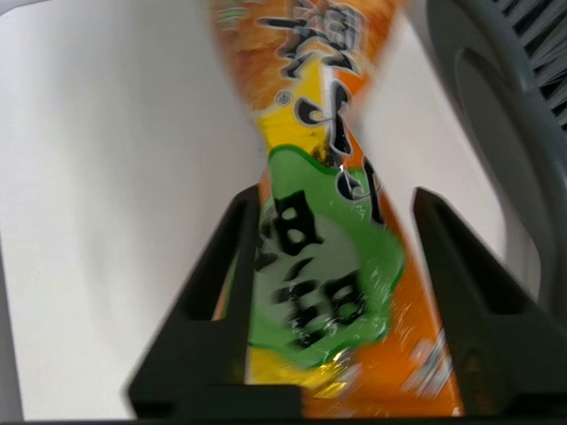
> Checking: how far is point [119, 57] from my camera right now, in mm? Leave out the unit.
209
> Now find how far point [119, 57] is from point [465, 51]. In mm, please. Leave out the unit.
173
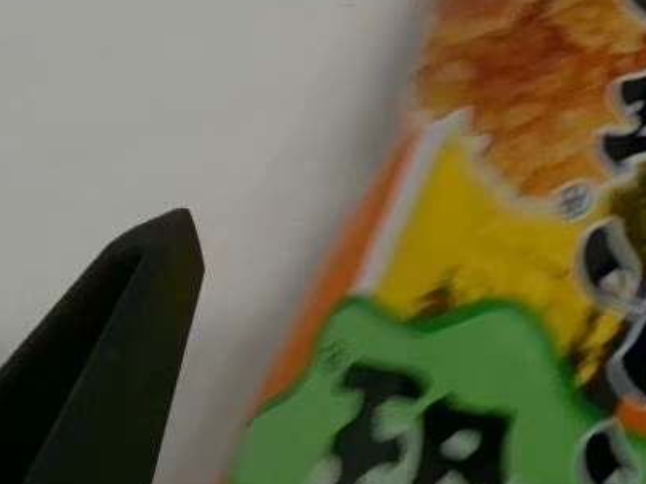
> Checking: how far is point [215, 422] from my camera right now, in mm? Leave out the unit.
206
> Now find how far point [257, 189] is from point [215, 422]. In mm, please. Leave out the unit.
45
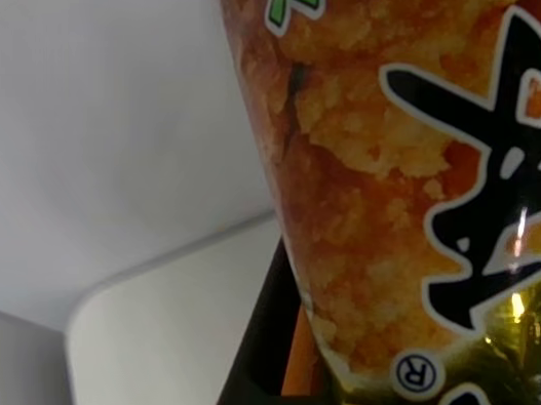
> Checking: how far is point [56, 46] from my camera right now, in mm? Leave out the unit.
241
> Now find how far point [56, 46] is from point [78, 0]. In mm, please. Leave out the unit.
21
